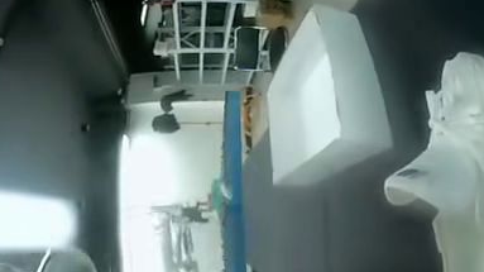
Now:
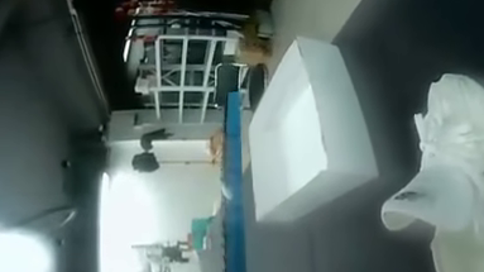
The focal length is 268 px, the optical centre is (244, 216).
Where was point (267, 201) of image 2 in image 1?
[283, 165]
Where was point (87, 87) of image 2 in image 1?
[105, 53]
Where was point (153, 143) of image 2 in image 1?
[173, 104]
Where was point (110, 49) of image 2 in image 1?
[126, 15]
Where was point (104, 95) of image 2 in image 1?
[122, 59]
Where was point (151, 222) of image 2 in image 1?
[171, 182]
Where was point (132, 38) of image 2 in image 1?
[148, 3]
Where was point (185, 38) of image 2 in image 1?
[203, 1]
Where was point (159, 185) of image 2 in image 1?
[180, 145]
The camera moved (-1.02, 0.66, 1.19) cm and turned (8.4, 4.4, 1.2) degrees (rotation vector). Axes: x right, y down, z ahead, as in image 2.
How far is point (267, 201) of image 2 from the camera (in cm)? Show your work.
Same point in image 1: (283, 165)
Lens distortion: small
With the camera's turn undone = (283, 165) rotated by (-8.4, -4.4, -1.2) degrees = (261, 205)
Disparity in x = 261 − 267 = -6 px, too small to triangulate
Depth ≈ 67.3 cm
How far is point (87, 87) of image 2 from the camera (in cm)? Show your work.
Same point in image 1: (105, 53)
Lens distortion: too large to triangulate
Depth ≈ 366.6 cm
